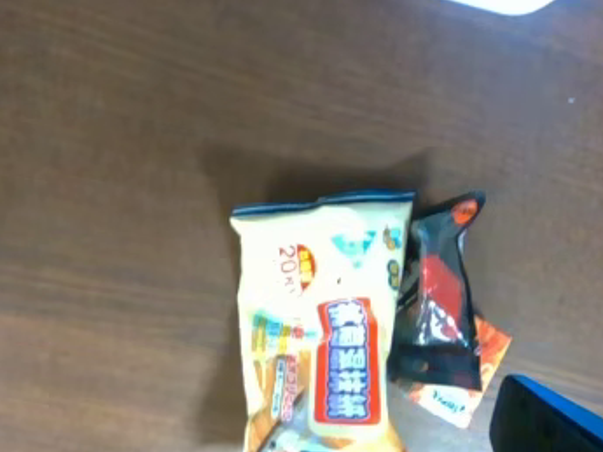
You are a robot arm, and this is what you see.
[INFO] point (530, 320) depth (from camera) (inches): 18.6
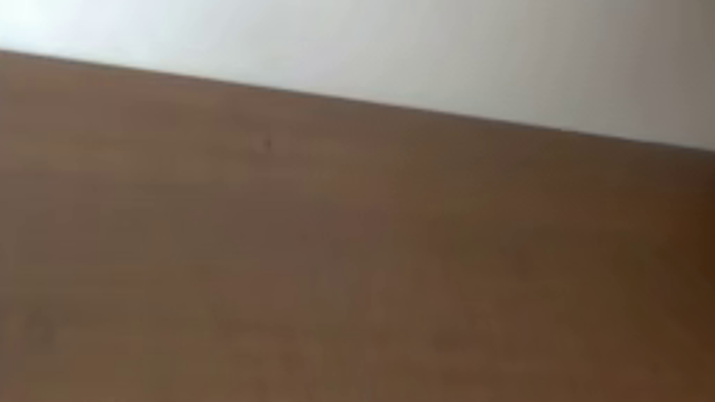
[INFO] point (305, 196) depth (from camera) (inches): 20.6
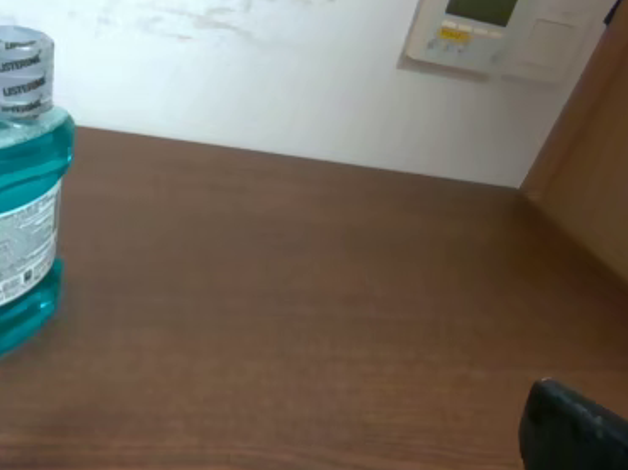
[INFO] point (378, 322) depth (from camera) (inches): 16.9
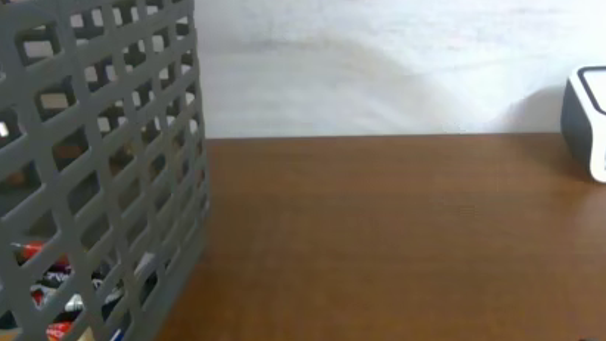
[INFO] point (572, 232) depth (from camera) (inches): 15.7
